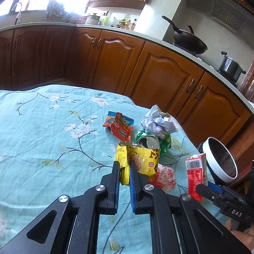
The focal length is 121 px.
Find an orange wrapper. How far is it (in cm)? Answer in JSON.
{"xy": [121, 127], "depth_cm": 27.1}
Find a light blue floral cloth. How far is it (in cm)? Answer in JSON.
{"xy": [34, 137], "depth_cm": 19.3}
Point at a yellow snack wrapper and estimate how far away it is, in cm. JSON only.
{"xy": [142, 158], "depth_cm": 12.5}
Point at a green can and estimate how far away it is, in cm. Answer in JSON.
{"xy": [148, 141], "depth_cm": 24.4}
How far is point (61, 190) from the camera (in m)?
0.150
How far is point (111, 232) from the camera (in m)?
0.130
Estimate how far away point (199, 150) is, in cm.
39.6
